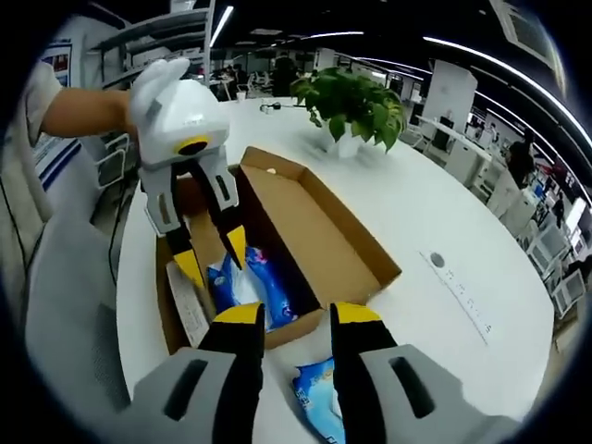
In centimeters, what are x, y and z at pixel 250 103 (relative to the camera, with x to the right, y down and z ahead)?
(-34.2, -84.9, 122.2)

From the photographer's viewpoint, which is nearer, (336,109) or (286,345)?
(286,345)

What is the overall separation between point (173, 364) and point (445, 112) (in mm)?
5707

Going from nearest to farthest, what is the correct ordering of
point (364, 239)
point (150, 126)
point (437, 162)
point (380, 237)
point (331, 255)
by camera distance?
point (150, 126) < point (331, 255) < point (364, 239) < point (380, 237) < point (437, 162)

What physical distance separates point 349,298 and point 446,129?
11.293 ft

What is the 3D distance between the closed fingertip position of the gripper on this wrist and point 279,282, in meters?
0.113

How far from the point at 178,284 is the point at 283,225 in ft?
0.495

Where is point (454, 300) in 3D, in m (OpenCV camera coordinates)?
(0.301, 0.155, 0.258)

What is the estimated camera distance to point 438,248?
1.156 feet

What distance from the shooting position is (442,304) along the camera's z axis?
0.253 m

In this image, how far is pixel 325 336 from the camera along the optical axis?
22.3 cm

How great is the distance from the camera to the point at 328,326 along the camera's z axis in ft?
0.767

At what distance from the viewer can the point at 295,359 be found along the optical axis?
19.7cm

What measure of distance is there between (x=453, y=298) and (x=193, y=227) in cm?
51.7

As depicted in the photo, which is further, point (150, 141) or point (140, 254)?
point (140, 254)

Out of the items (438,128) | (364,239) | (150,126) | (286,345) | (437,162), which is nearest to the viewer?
(150,126)

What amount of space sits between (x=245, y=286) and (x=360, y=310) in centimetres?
16.1

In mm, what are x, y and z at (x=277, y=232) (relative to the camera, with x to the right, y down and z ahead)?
(-22, 16, 230)

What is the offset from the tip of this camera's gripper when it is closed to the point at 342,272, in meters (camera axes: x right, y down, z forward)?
(0.048, 0.013, 0.113)

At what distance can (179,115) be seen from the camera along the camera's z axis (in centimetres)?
9.3

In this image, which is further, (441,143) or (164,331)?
(441,143)

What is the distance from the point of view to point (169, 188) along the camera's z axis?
0.142 m

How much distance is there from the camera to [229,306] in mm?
188

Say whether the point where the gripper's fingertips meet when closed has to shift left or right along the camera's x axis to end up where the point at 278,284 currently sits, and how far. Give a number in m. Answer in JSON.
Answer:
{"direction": "left", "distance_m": 0.033}

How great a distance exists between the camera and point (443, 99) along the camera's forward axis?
3.177m

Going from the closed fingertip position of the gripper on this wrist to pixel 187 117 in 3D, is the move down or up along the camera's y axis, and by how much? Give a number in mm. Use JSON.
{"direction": "up", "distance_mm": 118}

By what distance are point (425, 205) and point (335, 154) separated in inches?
12.92
